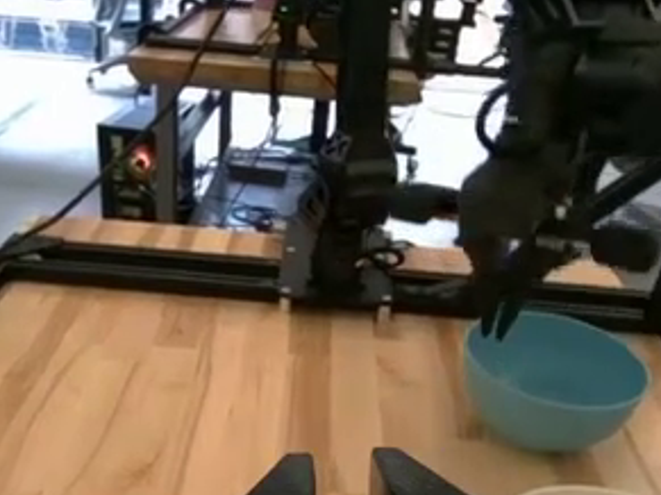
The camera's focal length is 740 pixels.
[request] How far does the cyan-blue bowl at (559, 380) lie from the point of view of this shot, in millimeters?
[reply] Maybe 673 mm.
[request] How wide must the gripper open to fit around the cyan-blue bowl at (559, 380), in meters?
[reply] About 0.150 m.
